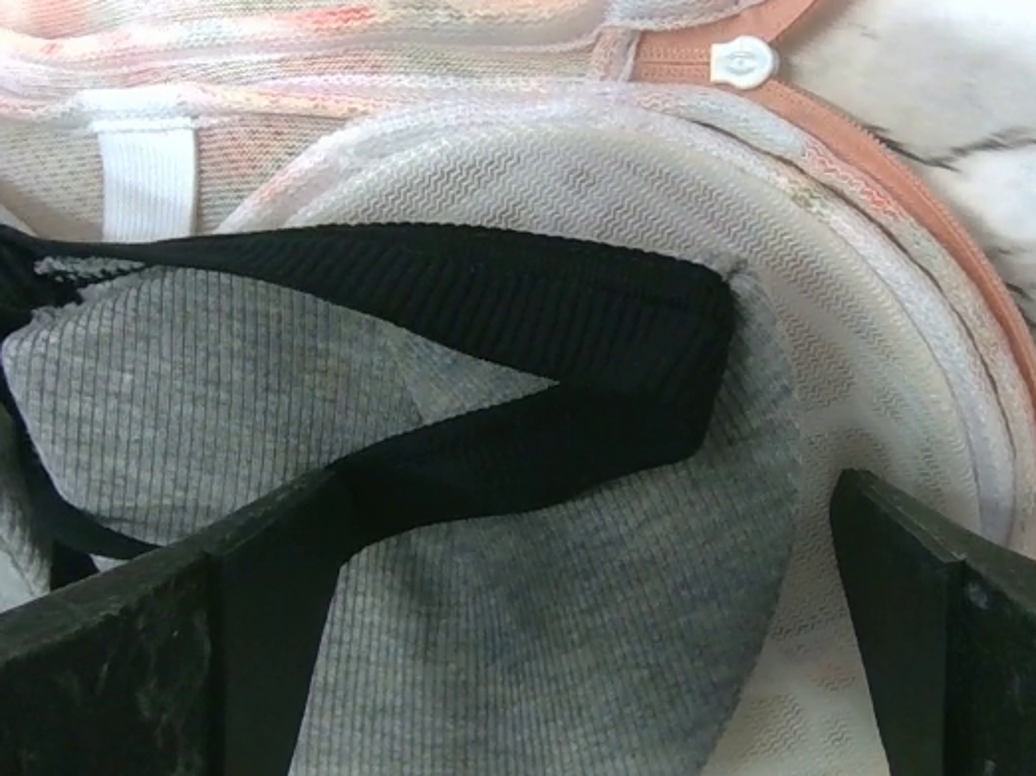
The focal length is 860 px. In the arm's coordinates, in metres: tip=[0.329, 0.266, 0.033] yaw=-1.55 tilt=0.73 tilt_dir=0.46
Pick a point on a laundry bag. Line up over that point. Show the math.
Laundry bag: pixel (286, 187)
Going straight down, the gripper lands at: (584, 486)
Gap right in the picture ≈ -0.062 m
Gap up in the picture ≈ 0.051 m
Picture right, in the arm's axes = (cos(yaw), sin(yaw)) = (cos(-1.55), sin(-1.55)) = (0.021, -1.000)
Picture up, in the arm's axes = (-sin(yaw), cos(yaw)) = (1.000, 0.021)
Move = gap right * picture right + gap up * picture up = -0.062 * (0.021, -1.000) + 0.051 * (1.000, 0.021) = (0.050, 0.063) m
Target = tip + move = (0.329, 0.266) + (0.050, 0.063) = (0.379, 0.329) m
Length of the move = sqrt(0.050^2 + 0.063^2) = 0.080 m
Lined up already (within 0.02 m)? 0.080 >= 0.02, so no
